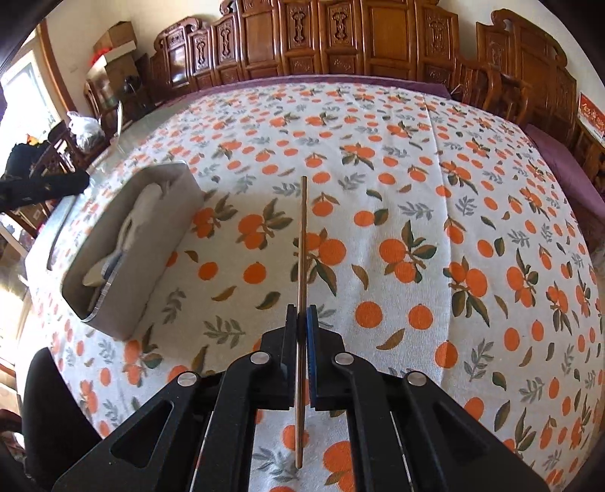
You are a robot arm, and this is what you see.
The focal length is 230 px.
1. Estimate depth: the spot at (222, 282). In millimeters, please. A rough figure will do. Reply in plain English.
The camera sees the spot at (222, 282) at a depth of 197 millimeters.
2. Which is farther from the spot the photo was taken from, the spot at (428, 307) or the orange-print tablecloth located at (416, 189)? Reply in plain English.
Of the spot at (428, 307) and the orange-print tablecloth located at (416, 189), the one with the larger depth is the orange-print tablecloth located at (416, 189).
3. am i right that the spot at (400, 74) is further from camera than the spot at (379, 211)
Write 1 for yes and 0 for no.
1
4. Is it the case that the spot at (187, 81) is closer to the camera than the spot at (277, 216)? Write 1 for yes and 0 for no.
0
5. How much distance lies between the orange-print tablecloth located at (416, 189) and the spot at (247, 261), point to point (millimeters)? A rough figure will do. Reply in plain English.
The distance separating the orange-print tablecloth located at (416, 189) and the spot at (247, 261) is roughly 193 millimeters.
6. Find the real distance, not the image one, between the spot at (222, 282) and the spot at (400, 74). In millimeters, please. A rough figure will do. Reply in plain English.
Straight-line distance, the spot at (222, 282) to the spot at (400, 74): 1200 millimeters.
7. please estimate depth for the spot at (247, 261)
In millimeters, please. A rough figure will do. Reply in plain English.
The z-distance from the camera to the spot at (247, 261) is 206 millimeters.
